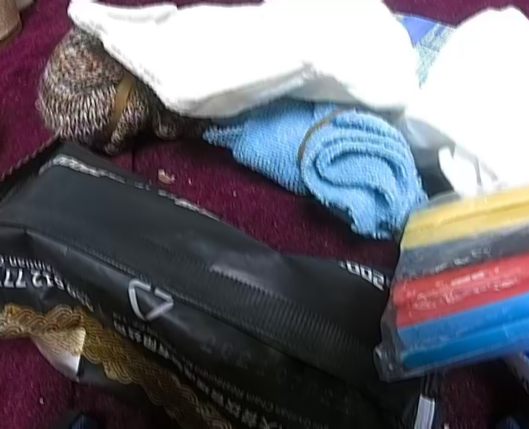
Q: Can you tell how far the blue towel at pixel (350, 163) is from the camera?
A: 5.1 inches
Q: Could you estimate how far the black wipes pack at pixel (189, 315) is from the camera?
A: 3.5 inches
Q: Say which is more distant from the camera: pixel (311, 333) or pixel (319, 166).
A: pixel (319, 166)
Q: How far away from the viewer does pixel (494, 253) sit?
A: 3.3 inches
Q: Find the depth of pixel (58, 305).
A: 3.9 inches
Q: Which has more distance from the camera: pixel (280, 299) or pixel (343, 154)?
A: pixel (343, 154)
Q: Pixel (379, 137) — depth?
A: 5.0 inches
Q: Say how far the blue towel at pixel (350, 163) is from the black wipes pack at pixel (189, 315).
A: 2.5 inches
